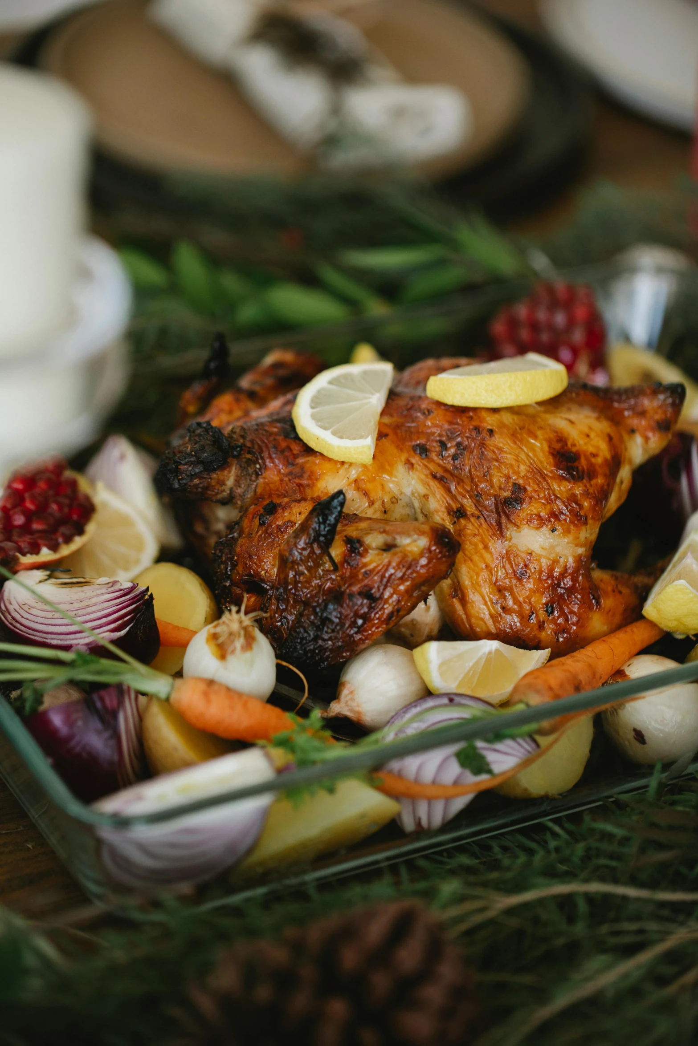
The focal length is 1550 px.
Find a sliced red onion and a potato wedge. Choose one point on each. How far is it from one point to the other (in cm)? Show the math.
Sliced red onion: at (187, 832), depth ≈ 54.0 cm
Potato wedge: at (318, 825), depth ≈ 57.3 cm
Offset across the image ≈ 4.5 cm
Depth offset = 57.3 - 54.0 = 3.3 cm
Total distance = √(offset across the image² + depth offset²) = √(4.5² + 3.3²) = 5.6 cm
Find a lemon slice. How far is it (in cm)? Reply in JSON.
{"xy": [500, 382], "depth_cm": 67.0}
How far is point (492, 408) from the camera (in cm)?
67.9
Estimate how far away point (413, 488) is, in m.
0.660
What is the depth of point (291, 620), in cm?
63.0
